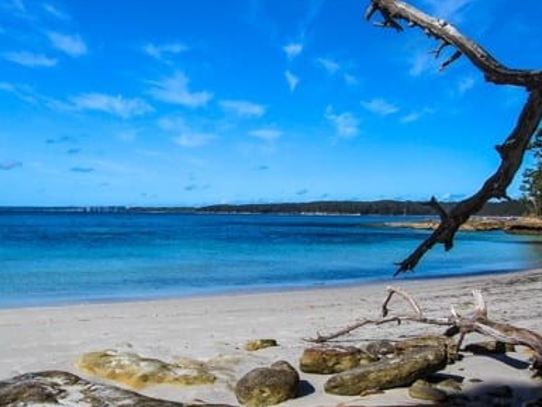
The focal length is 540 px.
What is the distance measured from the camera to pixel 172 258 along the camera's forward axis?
26.3 m

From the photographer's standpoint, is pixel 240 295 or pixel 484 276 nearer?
pixel 240 295

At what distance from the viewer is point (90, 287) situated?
51.3 ft

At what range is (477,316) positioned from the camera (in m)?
5.28

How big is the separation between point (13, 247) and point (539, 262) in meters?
29.6

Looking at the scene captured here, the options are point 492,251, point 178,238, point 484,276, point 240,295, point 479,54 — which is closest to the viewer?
point 479,54

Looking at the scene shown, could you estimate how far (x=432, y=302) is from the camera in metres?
11.4

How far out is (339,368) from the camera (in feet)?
17.5

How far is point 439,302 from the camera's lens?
11370mm

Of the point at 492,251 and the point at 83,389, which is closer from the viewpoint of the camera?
the point at 83,389

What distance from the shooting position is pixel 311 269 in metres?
21.6

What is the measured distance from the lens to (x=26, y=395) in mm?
3995

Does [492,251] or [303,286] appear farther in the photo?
[492,251]

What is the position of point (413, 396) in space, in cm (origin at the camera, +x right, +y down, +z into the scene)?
(119, 163, 445)

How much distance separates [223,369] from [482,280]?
482 inches

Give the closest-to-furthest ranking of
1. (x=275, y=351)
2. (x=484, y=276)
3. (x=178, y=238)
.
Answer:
(x=275, y=351) < (x=484, y=276) < (x=178, y=238)

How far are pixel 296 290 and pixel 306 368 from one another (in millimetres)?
9189

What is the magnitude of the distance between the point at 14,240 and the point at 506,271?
36.6 meters

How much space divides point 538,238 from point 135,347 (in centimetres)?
4302

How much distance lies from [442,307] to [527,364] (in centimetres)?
523

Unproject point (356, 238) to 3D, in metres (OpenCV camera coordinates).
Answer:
(7.84, 3.42, 49.91)

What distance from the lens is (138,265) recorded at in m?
22.6

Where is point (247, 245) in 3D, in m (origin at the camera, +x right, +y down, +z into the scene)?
(-1.74, 3.08, 37.55)
